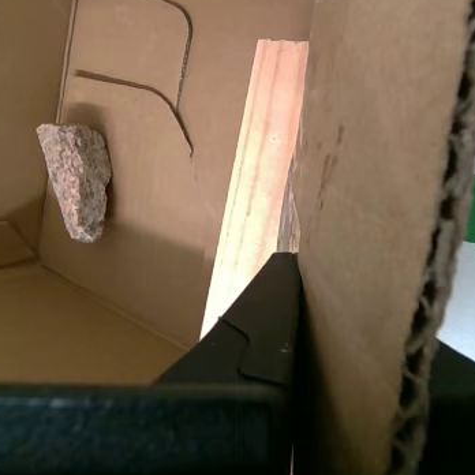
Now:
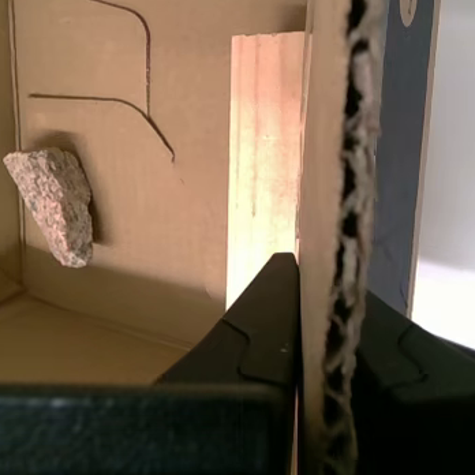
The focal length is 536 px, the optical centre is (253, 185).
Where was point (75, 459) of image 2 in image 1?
on the gripper
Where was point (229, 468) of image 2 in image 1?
on the gripper
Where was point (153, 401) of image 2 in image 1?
on the gripper
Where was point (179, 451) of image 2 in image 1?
on the gripper
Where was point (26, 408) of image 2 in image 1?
on the gripper
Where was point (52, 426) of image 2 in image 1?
on the gripper
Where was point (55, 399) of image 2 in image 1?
on the gripper
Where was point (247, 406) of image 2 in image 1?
on the gripper
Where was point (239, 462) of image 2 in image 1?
on the gripper
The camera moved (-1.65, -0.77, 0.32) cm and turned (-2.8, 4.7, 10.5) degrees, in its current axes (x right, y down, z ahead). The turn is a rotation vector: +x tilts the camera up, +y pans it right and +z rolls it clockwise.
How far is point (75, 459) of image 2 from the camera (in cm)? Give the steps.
Match in image 1: it moves with the camera, so can't triangulate
Estimated depth ≈ 3.6 cm
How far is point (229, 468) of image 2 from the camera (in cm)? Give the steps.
Match in image 1: it moves with the camera, so can't triangulate
Estimated depth ≈ 3.7 cm
